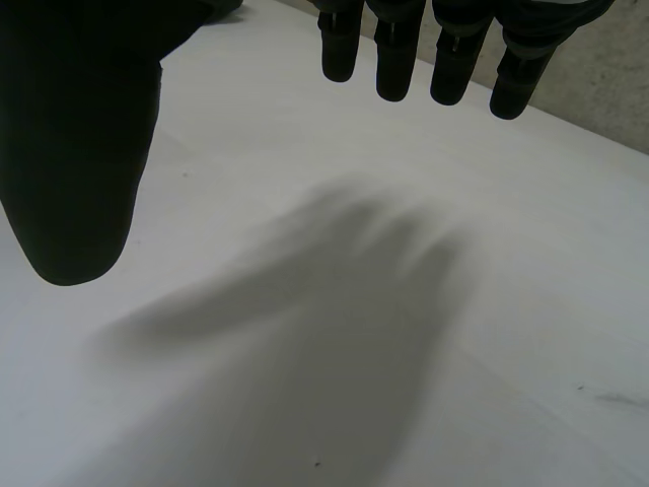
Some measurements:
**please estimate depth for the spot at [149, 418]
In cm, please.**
11.6 centimeters

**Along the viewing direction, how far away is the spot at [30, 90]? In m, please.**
0.062 meters

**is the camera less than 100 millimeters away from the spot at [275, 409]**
No

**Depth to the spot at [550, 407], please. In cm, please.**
14.8 centimeters

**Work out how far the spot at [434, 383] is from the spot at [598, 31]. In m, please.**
0.592 meters

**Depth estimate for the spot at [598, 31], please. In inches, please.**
20.4 inches

